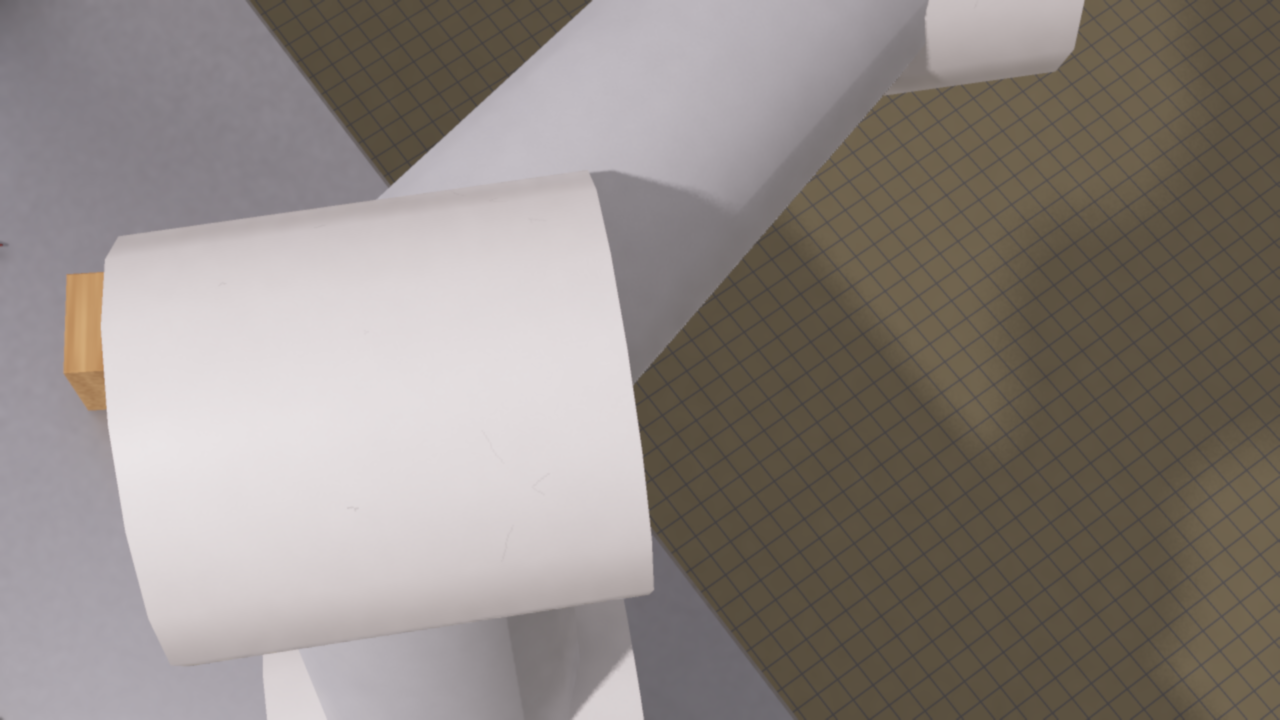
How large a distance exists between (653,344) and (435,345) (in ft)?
0.290

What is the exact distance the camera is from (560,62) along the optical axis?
0.553m

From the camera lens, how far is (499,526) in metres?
0.469

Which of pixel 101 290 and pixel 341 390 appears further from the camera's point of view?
pixel 101 290

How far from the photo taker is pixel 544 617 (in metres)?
0.568

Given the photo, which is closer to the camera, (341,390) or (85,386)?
(341,390)

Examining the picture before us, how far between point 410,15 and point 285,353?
1404 millimetres

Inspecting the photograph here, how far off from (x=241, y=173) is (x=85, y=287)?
0.107 meters

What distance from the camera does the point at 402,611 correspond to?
0.485 m

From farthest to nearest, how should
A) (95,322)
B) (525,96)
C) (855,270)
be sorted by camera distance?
(855,270) > (95,322) > (525,96)

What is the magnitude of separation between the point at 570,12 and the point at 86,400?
987 millimetres

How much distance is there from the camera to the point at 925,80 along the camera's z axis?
0.661 metres

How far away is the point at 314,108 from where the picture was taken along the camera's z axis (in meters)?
0.986

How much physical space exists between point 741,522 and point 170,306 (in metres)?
1.208

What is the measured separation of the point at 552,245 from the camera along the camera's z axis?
475 millimetres

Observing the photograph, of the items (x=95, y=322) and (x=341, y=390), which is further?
(x=95, y=322)

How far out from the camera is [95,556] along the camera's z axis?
35.49 inches

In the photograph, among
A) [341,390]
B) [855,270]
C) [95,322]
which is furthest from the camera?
[855,270]

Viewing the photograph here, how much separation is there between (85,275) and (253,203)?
9.7cm

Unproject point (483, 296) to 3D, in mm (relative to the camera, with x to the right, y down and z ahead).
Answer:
(-35, -14, 467)

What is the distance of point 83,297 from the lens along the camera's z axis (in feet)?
2.944

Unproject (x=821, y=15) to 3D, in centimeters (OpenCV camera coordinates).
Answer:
(5.1, -9.7, 58.4)

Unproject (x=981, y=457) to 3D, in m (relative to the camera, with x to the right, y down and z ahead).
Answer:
(0.275, 0.079, 1.675)
